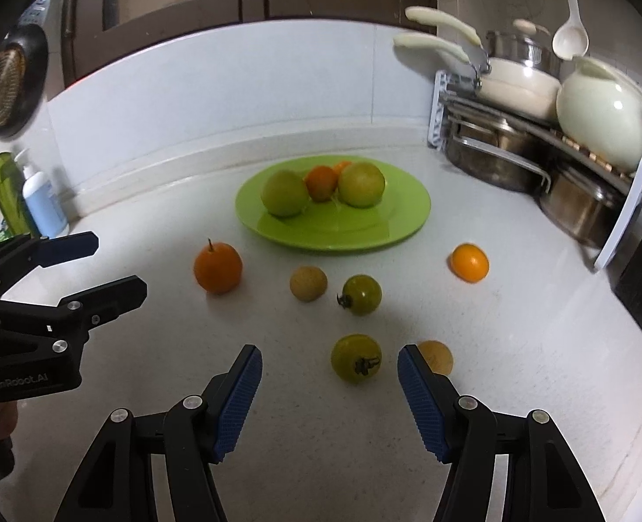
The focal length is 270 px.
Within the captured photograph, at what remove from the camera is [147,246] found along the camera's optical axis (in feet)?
0.88

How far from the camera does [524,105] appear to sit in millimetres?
264

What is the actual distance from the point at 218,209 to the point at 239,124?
17.7cm

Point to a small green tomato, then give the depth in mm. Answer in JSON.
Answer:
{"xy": [355, 358], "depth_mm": 139}

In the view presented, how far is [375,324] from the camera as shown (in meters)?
0.18

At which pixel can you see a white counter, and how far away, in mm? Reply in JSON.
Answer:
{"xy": [523, 325], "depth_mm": 171}

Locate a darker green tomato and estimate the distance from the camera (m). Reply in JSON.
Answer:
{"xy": [362, 294], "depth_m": 0.178}

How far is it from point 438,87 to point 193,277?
495mm

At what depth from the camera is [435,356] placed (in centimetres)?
13.7

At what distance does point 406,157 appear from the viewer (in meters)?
0.44

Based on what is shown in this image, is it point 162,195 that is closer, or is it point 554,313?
point 554,313

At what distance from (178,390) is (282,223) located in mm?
179

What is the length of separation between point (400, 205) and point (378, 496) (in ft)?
0.88

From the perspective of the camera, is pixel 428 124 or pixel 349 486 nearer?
pixel 349 486

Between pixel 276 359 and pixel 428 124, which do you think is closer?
pixel 276 359

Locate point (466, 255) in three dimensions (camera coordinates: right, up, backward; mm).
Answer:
(120, 6, -201)

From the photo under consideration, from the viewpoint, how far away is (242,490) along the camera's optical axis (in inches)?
3.96

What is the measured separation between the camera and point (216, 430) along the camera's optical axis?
6.2 cm

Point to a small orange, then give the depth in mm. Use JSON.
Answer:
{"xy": [469, 261], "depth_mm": 198}

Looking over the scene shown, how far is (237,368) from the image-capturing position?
0.09 meters

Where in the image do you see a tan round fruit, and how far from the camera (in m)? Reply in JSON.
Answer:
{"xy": [435, 356], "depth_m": 0.137}

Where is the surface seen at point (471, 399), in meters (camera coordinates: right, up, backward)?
(0.048, -0.044, -0.068)

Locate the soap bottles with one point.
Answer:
(41, 202)
